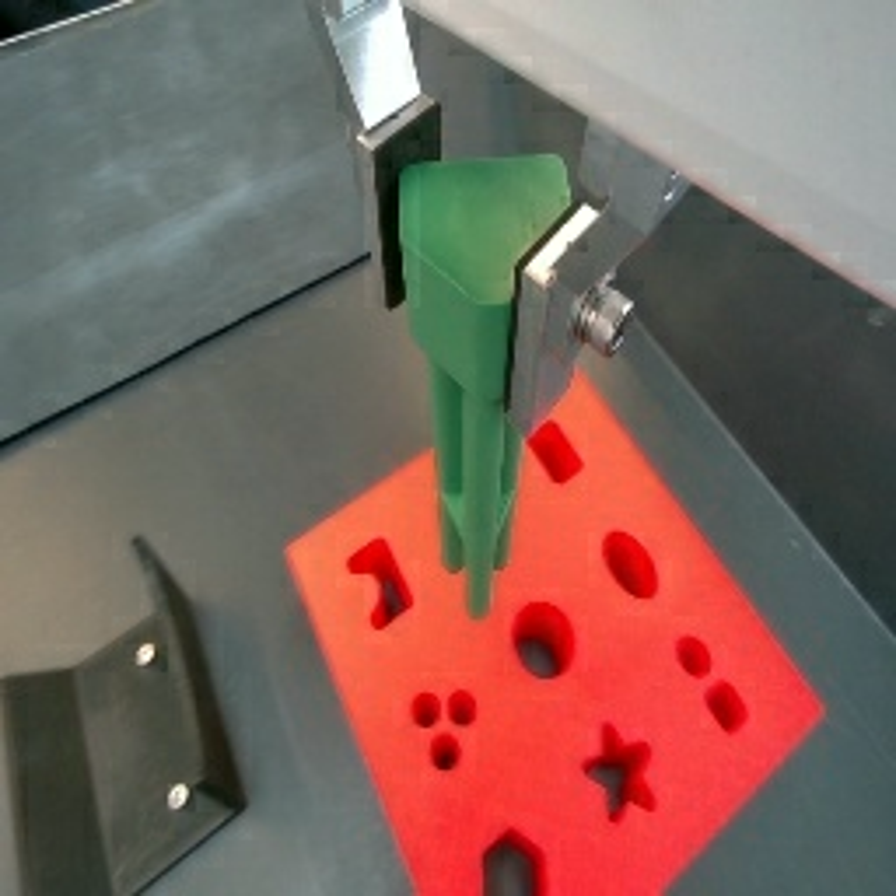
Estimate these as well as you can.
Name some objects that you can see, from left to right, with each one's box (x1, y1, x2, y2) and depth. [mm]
- black metal bracket: [0, 539, 245, 896], 331 mm
- red shape sorting board: [287, 378, 822, 896], 305 mm

